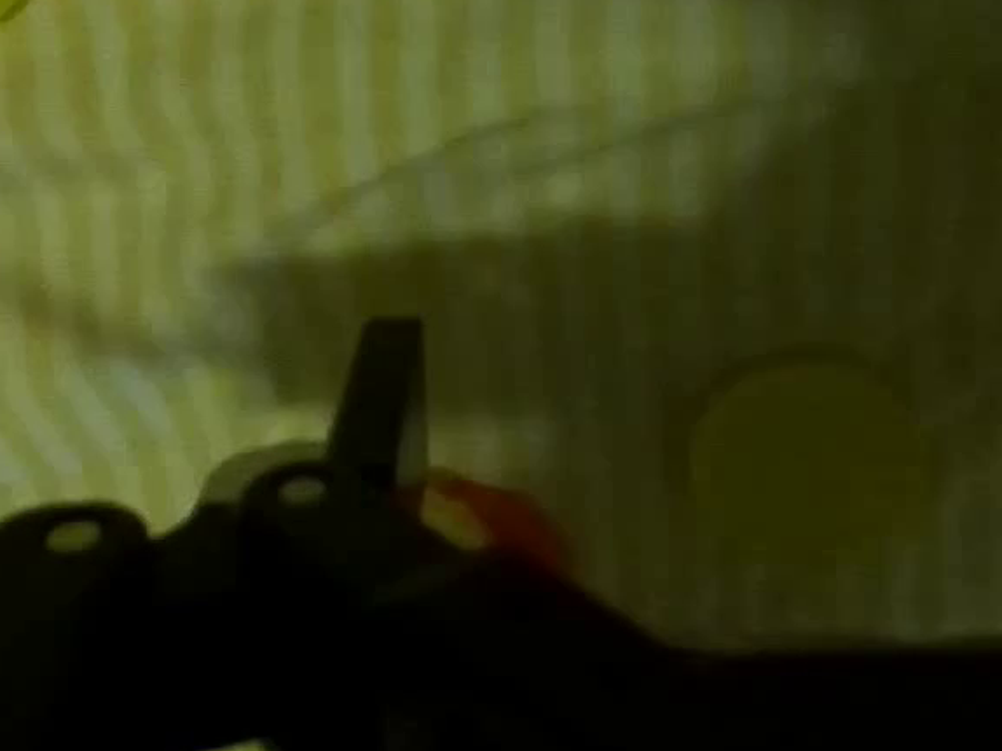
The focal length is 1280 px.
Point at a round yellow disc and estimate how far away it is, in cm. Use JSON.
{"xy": [803, 437], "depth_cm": 17.6}
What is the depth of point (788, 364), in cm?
17.2
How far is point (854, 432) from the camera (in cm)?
17.6
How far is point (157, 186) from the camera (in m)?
0.170
